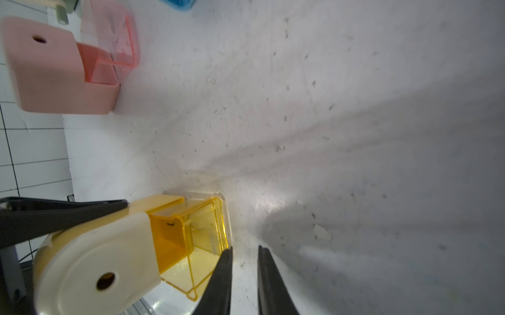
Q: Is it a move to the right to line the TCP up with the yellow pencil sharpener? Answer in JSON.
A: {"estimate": false}
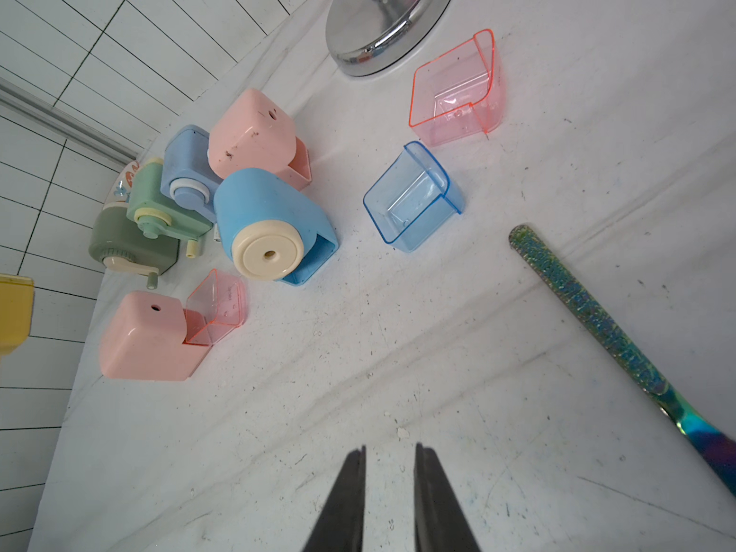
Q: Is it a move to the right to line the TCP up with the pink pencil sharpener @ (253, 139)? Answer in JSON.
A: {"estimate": false}
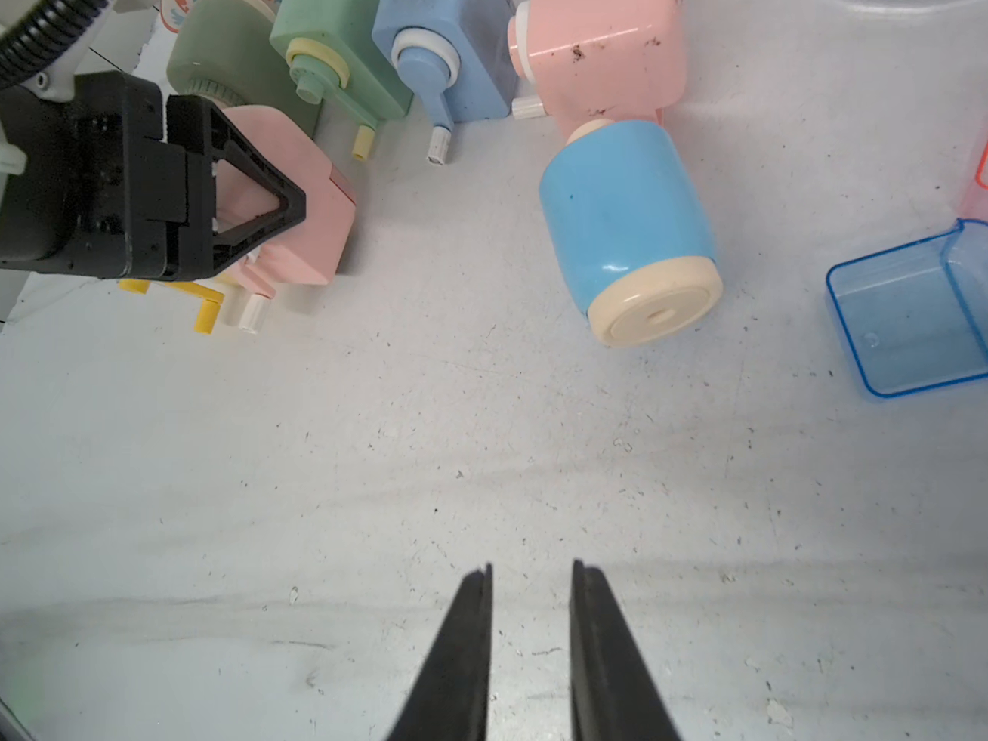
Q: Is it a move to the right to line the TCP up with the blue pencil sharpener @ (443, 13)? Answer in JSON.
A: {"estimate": false}
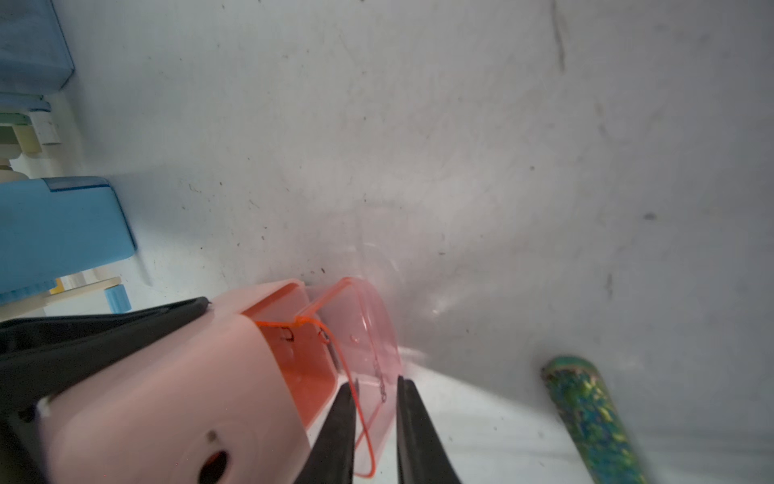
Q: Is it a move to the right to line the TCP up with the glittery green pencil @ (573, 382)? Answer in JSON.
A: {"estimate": true}
